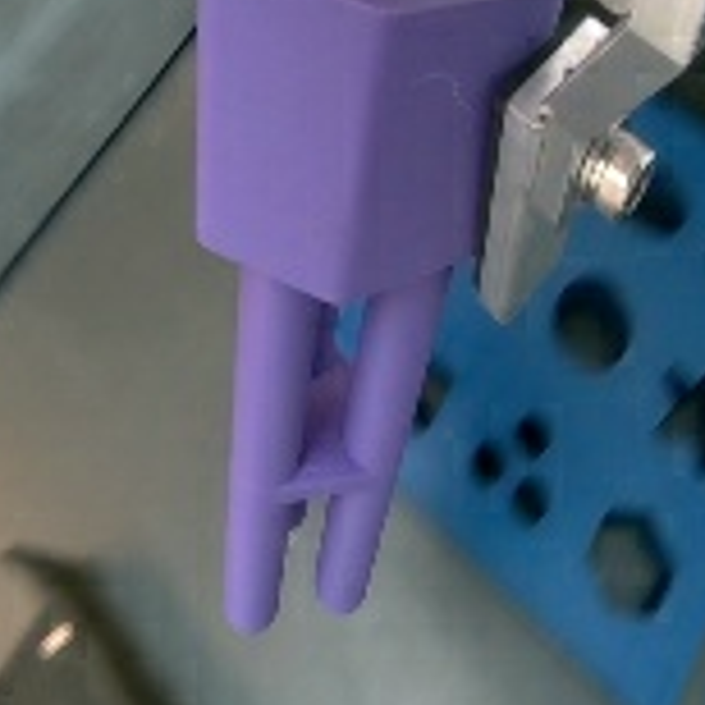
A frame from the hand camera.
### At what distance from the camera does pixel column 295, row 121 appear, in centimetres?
10.7 cm.

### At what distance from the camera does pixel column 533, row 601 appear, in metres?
0.371 m.

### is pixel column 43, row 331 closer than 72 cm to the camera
Yep.

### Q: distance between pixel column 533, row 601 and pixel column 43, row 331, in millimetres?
365 mm.

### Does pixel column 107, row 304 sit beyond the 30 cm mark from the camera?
Yep.

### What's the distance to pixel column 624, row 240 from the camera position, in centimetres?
40.1 cm.

